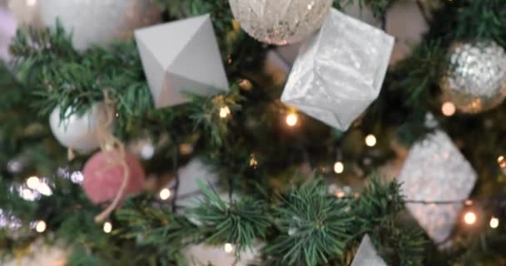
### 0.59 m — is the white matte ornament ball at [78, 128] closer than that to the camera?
No.

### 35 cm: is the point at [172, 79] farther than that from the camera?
Yes.

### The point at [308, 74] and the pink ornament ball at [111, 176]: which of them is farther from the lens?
pink ornament ball at [111, 176]

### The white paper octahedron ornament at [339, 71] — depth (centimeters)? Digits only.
79.2

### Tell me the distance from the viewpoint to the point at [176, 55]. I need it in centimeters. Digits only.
85.0

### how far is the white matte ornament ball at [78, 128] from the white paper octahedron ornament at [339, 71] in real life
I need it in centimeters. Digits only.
29.0

